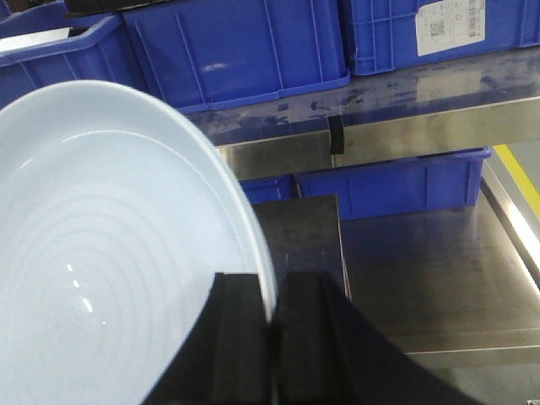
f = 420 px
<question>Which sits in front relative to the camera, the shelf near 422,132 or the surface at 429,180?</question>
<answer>the shelf near 422,132</answer>
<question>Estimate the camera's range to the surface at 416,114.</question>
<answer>483 millimetres</answer>
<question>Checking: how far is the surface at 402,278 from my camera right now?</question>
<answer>958 millimetres</answer>
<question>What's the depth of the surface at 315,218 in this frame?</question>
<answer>538 millimetres</answer>
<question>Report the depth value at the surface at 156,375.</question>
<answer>147 millimetres</answer>
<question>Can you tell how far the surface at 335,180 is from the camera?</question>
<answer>1115 millimetres</answer>
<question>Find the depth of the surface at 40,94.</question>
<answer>158 millimetres</answer>
